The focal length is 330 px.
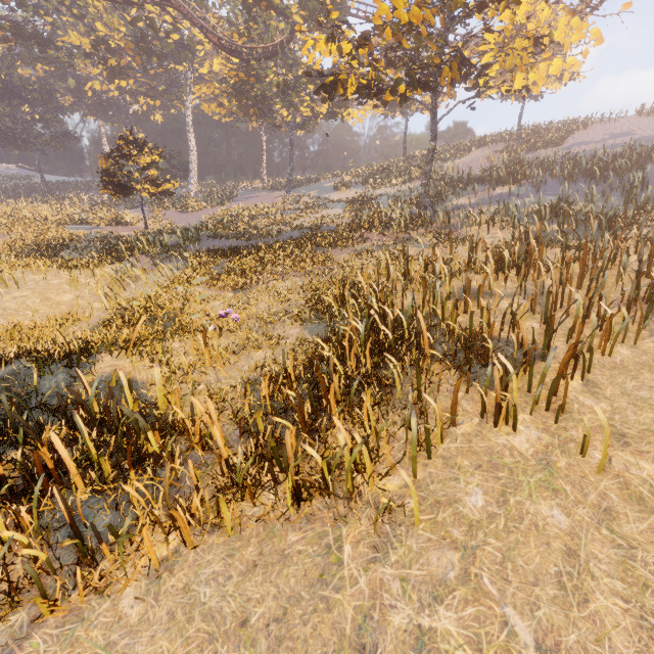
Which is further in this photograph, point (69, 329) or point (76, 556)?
point (69, 329)

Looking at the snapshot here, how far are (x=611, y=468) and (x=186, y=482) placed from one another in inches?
244

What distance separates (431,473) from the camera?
4.76 meters

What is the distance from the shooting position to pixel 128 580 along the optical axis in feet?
12.6

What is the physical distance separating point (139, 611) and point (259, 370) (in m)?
5.03

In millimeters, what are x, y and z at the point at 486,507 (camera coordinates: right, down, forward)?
(2059, 2323, 4211)

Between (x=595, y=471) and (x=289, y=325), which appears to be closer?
(x=595, y=471)

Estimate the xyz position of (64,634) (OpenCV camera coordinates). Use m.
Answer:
(-2.83, 3.32, 3.53)

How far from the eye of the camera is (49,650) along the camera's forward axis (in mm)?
3412

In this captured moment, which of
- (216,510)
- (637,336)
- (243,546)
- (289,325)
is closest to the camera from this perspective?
(243,546)

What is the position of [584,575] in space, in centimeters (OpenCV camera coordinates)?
(271, 262, 344)

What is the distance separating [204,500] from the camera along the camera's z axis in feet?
16.2

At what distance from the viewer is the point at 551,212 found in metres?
15.7

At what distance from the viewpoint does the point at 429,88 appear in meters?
13.7

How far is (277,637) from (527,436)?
4.28m

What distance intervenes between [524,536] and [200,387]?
6662 millimetres

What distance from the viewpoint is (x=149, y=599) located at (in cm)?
379

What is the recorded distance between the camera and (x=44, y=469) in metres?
5.06

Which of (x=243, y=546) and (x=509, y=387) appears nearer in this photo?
(x=243, y=546)

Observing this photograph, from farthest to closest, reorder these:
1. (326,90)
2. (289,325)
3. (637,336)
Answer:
(326,90), (289,325), (637,336)

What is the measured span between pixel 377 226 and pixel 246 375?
1365 cm

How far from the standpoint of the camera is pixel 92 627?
11.7 ft

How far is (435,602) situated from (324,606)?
118 cm
